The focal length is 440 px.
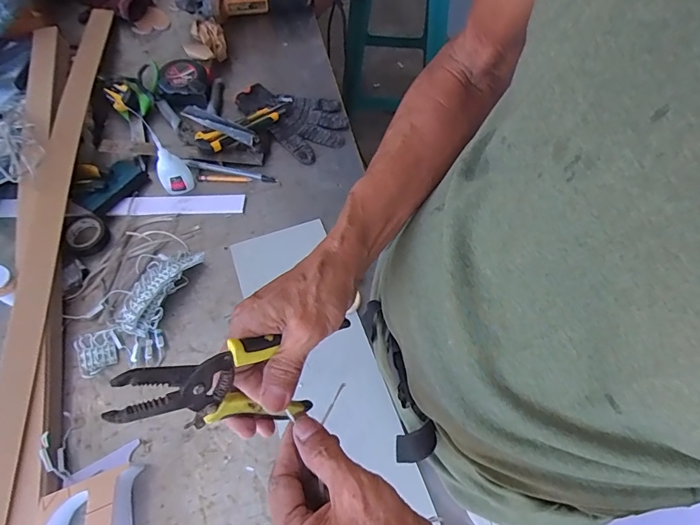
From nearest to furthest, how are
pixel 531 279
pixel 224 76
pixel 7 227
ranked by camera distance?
pixel 531 279
pixel 7 227
pixel 224 76

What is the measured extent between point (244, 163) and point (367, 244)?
1.382 feet

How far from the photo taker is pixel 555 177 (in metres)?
0.22

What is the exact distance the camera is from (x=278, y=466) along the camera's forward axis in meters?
0.29

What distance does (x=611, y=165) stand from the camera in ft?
0.62

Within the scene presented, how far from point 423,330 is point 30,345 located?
1.654 feet

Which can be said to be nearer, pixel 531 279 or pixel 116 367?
pixel 531 279

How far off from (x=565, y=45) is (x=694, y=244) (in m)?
0.11

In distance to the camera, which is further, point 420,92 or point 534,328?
point 420,92

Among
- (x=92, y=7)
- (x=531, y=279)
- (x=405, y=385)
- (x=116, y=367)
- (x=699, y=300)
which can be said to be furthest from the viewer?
(x=92, y=7)

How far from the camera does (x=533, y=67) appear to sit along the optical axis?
229 mm

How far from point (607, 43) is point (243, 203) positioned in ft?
1.82

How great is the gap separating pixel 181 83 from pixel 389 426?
2.083ft

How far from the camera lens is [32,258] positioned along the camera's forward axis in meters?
0.58

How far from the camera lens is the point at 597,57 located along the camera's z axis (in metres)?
0.19

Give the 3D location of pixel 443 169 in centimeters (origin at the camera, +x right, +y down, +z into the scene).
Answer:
(8.3, -8.2, 38.4)

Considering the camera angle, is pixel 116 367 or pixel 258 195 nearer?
pixel 116 367

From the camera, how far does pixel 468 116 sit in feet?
1.28

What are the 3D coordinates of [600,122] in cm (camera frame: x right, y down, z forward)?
(10.9, -6.1, 18.9)

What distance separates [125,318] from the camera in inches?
21.57

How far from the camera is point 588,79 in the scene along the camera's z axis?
0.19 metres

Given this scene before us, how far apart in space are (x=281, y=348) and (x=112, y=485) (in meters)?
0.30

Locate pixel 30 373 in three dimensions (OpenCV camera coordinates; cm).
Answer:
(-38.7, 13.4, 52.7)
